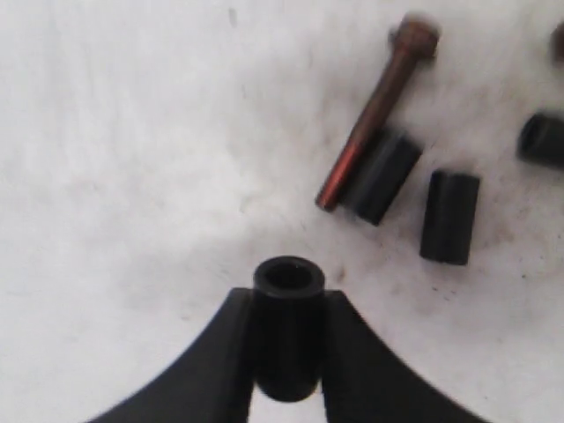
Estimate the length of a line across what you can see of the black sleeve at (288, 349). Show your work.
True size ≈ 3.7 cm
Edges: (288, 256), (288, 402)
Size in pixels = 402 − 256 = 146 px
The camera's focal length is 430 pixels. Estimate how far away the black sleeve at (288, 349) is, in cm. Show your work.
Distance from the camera = focal length × true size / size in pixels = 430 × 3.7 / 146 = 10.9 cm
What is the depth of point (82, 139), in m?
0.207
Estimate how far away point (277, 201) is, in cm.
19.8
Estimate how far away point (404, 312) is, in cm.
19.3
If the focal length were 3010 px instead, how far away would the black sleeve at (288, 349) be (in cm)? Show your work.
Distance from the camera = focal length × true size / size in pixels = 3010 × 3.7 / 146 = 76.3 cm
